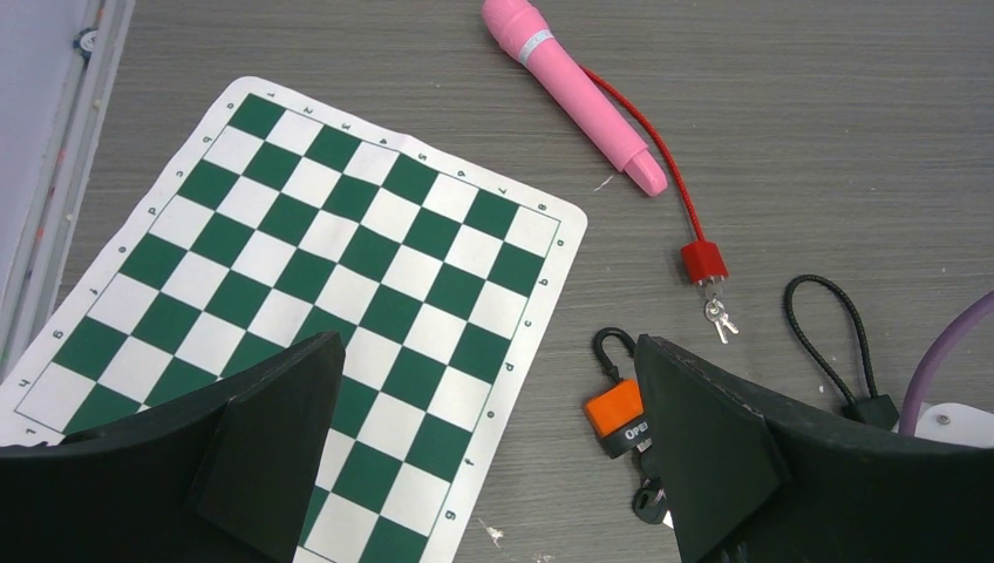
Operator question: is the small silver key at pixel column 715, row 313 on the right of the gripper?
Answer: Yes.
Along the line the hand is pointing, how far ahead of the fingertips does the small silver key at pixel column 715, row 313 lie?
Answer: 16.2 cm.
